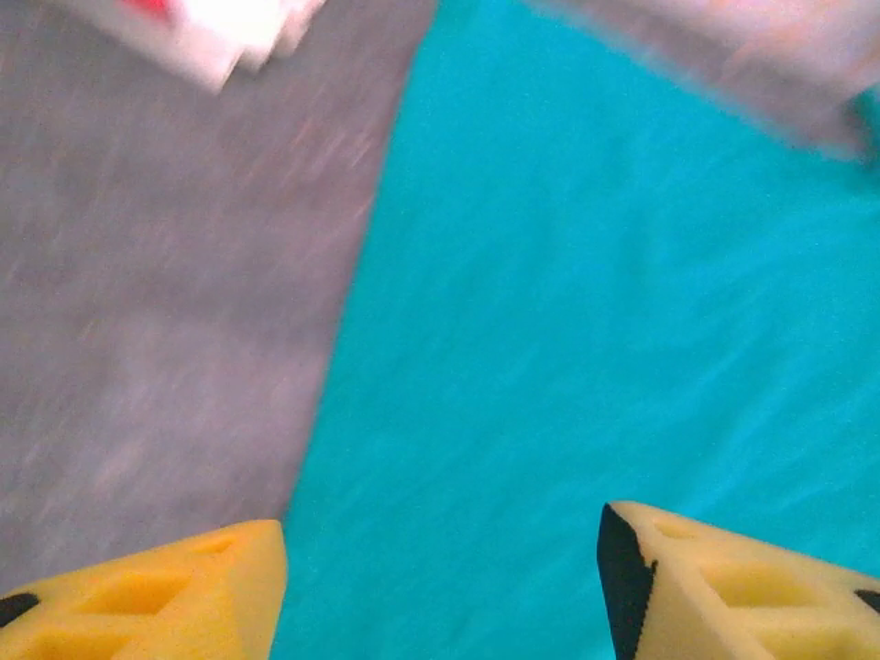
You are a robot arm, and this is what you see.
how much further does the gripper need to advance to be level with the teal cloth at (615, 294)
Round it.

22 centimetres.

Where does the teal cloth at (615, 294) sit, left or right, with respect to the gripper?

Right.

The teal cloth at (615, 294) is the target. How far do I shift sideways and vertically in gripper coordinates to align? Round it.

Right: 10 centimetres, then down: 5 centimetres.

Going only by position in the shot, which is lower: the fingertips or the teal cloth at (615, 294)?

The fingertips.

